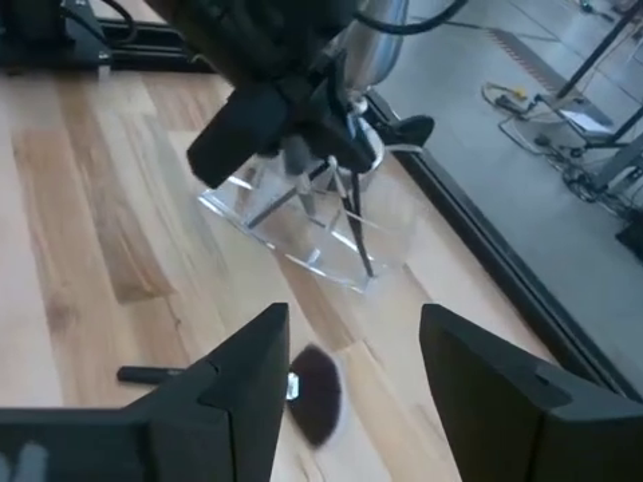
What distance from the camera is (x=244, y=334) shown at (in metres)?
0.084

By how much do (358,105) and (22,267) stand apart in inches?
12.77

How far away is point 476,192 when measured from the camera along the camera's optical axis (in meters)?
2.348

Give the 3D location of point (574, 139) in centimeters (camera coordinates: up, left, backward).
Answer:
(72.0, -179.3, -309.8)

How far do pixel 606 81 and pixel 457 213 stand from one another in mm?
3869

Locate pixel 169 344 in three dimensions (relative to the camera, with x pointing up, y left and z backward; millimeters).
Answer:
(-71, 105, -295)

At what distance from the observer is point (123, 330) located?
11.44 inches

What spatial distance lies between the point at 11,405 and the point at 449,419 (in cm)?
25.8

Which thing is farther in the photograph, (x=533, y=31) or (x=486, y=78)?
(x=533, y=31)

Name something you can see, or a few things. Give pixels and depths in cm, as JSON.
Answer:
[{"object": "cup", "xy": [287, 220], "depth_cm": 41.1}]

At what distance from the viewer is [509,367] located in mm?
71

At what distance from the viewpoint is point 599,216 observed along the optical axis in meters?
2.650

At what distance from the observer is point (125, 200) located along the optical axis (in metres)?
0.360

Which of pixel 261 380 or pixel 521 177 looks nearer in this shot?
pixel 261 380

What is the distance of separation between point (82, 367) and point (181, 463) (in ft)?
0.883

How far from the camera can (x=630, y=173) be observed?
111.62 inches

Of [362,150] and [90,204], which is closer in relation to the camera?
[362,150]

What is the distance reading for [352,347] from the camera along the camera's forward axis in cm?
34.8
